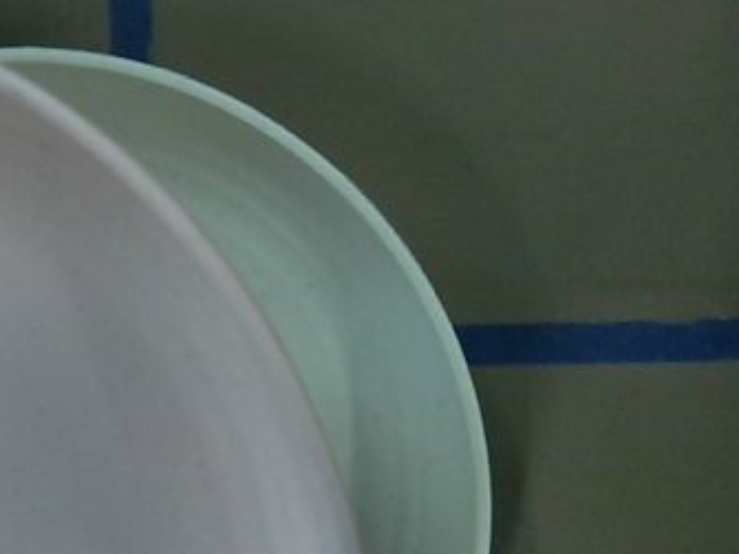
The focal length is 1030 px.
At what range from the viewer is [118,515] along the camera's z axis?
0.629ft

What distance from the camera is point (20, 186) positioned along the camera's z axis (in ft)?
0.580

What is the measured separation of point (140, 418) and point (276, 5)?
0.336ft

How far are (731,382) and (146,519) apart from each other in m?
0.139

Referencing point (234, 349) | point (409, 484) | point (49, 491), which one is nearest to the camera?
point (234, 349)

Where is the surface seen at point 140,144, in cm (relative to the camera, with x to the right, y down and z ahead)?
(-4.9, -2.8, 21.6)

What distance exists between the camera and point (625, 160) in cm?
23.9

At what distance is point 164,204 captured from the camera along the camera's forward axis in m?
0.165

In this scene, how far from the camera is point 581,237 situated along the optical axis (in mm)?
241

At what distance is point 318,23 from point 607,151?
2.82 inches

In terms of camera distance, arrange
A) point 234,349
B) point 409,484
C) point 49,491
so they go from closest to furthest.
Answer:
1. point 234,349
2. point 49,491
3. point 409,484

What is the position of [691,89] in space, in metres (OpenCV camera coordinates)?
(0.072, -0.042, 0.236)

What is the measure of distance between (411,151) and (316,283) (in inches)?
1.53

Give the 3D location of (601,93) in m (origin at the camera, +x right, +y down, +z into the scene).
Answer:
(0.052, -0.041, 0.237)

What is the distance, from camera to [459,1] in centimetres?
23.4

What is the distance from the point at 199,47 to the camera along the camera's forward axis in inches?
9.26

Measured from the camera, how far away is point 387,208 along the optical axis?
240 mm

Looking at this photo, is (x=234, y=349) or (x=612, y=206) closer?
(x=234, y=349)

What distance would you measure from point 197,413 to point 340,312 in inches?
2.24

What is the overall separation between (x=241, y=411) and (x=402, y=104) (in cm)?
9.4

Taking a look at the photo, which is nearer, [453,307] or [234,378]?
[234,378]

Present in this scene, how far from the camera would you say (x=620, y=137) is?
238 millimetres

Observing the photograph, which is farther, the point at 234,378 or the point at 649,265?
the point at 649,265
